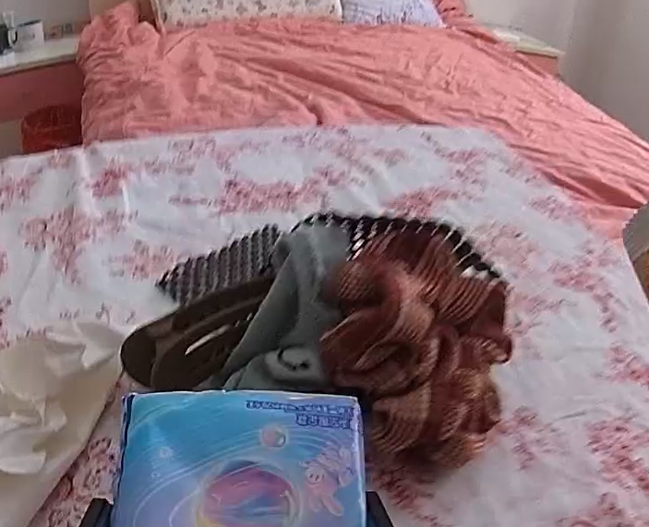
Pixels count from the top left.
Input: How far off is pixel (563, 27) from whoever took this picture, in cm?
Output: Around 272.7 cm.
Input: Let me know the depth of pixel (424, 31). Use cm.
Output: Around 195.5 cm.
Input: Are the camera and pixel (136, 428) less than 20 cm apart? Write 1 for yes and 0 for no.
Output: 1
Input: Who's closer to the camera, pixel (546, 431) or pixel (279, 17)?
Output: Pixel (546, 431).
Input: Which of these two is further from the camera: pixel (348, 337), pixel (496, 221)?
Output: Pixel (496, 221).
